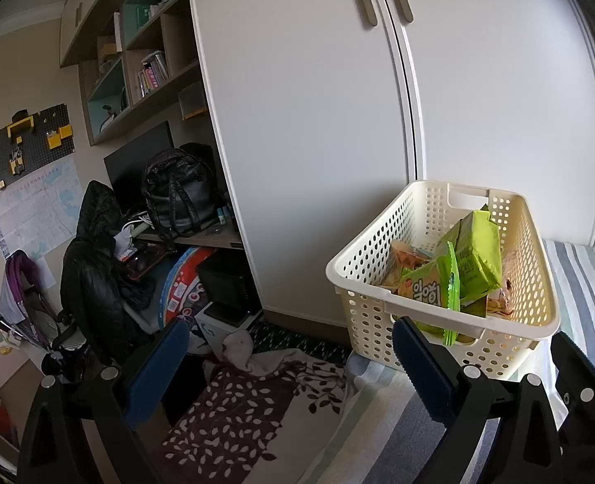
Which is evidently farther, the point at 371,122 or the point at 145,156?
the point at 145,156

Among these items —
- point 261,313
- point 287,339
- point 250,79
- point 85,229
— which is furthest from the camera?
point 85,229

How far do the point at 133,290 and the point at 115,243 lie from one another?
264mm

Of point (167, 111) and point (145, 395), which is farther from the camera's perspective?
point (167, 111)

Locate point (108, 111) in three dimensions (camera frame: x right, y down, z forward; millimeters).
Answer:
(-1337, -956, 1265)

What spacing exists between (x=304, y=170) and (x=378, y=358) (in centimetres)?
41.0

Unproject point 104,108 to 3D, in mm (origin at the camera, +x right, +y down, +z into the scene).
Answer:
(-1368, -977, 1236)

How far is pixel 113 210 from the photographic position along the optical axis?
1261mm

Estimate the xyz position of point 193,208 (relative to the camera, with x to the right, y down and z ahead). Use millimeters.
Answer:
(-376, -122, 864)

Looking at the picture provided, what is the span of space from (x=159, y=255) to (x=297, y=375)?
73.9 centimetres

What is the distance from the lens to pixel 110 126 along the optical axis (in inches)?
43.66

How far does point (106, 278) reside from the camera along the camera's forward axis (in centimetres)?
76.1

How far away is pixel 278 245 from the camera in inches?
26.21

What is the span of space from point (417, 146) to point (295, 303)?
1.775 feet

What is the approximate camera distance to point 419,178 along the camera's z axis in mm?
423

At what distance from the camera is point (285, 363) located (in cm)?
68.8

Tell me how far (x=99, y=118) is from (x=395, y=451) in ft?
6.92

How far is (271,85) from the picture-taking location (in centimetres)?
46.1

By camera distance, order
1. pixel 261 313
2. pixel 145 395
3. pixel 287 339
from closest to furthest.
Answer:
pixel 145 395, pixel 287 339, pixel 261 313

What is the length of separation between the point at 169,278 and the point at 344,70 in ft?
2.97

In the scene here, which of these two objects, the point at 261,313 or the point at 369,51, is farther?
the point at 261,313

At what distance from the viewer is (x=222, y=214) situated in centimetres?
90.9

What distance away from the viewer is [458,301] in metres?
0.17
